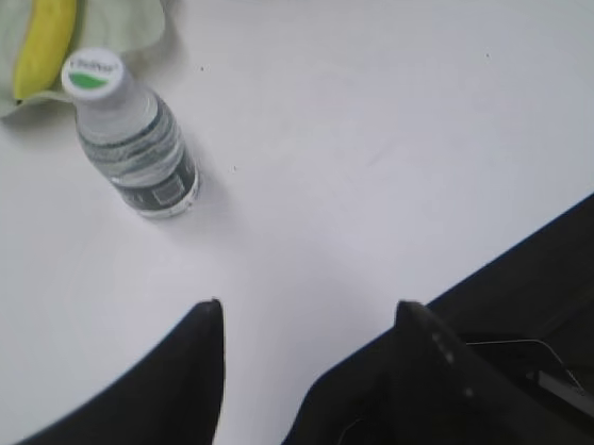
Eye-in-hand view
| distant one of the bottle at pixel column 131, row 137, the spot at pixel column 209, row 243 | The spot at pixel column 209, row 243 |
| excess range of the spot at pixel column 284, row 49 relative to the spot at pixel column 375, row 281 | 6.2 cm |
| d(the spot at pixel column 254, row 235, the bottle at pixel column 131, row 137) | 13.9 cm |
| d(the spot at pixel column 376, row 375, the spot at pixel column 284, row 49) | 28.3 cm |
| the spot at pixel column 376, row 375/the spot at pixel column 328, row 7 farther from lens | The spot at pixel column 328, row 7 |
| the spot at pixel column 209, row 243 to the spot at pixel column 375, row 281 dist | 13.0 cm |
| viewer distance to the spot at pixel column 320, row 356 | 38.1 cm |
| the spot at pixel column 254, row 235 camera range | 40.7 cm |
